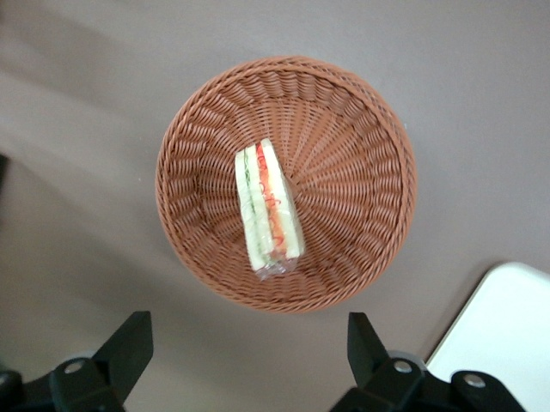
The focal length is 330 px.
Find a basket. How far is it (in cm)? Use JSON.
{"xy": [361, 154], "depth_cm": 39.9}
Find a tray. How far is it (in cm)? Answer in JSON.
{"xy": [508, 336], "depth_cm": 45.5}
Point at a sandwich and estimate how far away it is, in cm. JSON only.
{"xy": [269, 209], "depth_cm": 33.4}
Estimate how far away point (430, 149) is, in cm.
40.6
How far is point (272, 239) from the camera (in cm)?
32.0
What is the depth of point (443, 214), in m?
0.424
